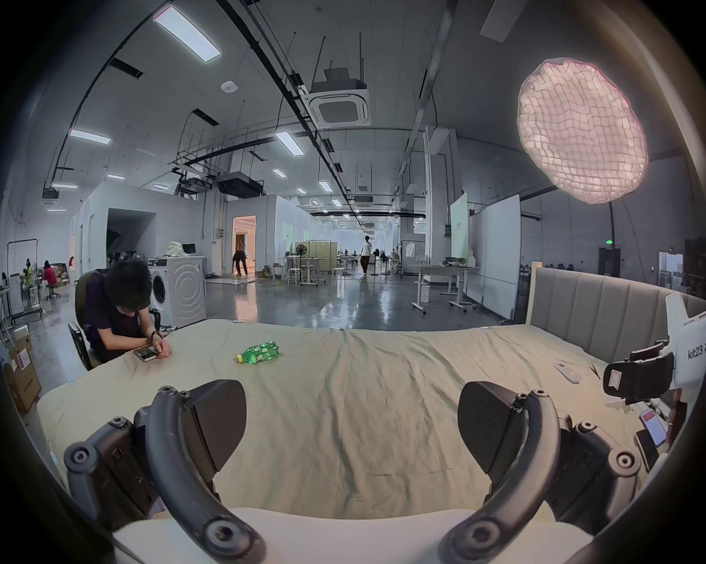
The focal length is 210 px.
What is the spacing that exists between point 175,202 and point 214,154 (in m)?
2.433

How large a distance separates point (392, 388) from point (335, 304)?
10.586ft

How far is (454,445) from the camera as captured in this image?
0.315 metres

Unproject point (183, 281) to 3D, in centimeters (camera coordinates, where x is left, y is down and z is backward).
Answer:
(199.6, -2.2, -194.6)

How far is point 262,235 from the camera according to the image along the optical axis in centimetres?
681.1

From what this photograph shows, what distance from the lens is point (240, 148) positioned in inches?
162.37

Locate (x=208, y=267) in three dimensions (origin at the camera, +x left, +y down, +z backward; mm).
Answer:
(5026, -523, -6152)

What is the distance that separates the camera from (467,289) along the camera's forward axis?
4.012 metres

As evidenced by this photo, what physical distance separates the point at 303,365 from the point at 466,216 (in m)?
4.024

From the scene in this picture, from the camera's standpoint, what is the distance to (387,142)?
585.4 centimetres

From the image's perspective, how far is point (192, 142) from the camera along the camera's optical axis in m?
4.469

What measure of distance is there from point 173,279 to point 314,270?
195.35 inches

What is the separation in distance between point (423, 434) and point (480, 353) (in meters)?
0.526

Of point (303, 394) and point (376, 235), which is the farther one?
point (376, 235)

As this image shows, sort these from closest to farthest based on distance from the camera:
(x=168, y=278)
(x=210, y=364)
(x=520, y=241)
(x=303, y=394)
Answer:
(x=303, y=394)
(x=210, y=364)
(x=168, y=278)
(x=520, y=241)

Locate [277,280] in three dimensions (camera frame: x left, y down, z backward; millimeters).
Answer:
(2311, -67, -6127)

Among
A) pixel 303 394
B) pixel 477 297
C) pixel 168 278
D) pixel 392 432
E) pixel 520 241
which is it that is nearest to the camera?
pixel 392 432

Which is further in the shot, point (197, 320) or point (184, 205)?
point (184, 205)

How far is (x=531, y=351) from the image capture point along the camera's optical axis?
0.660 metres

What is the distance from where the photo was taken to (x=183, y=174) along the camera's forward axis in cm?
481.4

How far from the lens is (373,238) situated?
744.6 cm

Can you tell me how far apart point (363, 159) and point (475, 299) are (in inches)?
240.33

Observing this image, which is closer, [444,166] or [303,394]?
[303,394]
